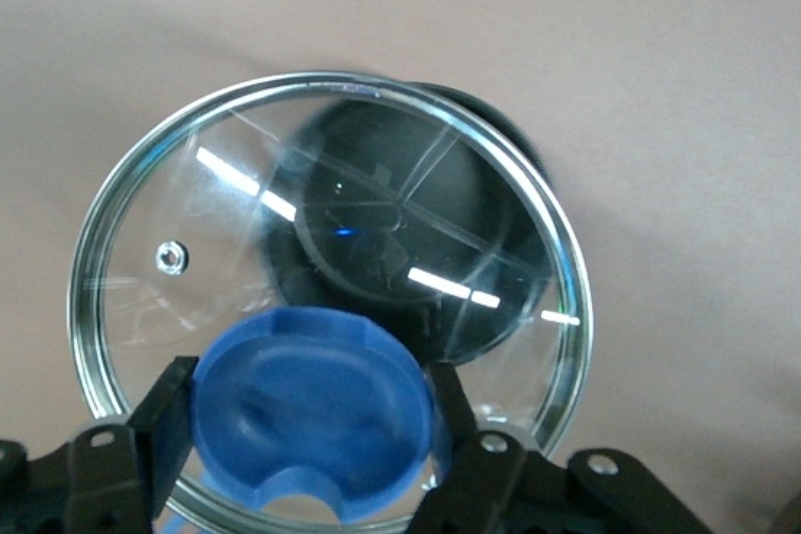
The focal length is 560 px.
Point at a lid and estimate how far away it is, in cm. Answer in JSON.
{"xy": [388, 202], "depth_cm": 25.3}
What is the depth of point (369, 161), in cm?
24.8
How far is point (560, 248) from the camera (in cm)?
18.0
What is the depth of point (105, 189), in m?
0.18
